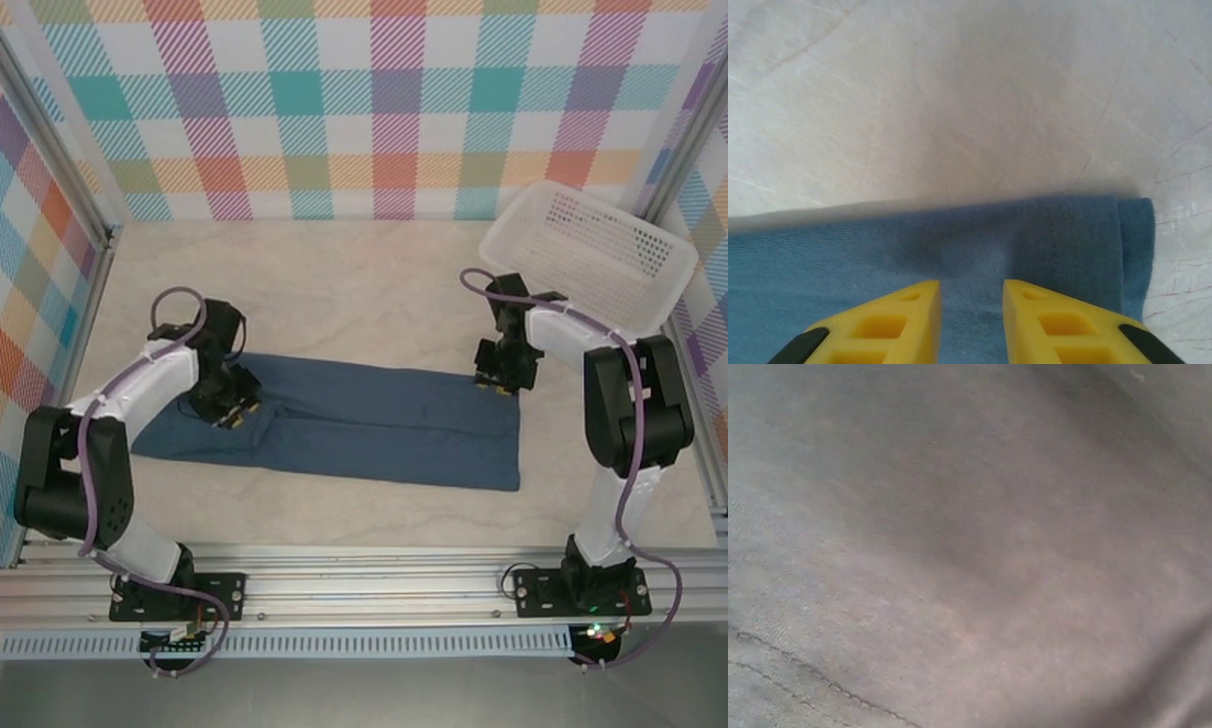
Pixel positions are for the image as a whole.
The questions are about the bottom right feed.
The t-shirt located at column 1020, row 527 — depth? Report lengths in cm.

12.1

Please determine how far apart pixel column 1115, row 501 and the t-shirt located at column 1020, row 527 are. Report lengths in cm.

2.1

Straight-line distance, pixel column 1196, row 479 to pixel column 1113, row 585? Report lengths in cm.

3.0

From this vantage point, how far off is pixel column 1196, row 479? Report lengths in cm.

11.6

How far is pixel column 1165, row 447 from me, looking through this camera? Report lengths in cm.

11.4

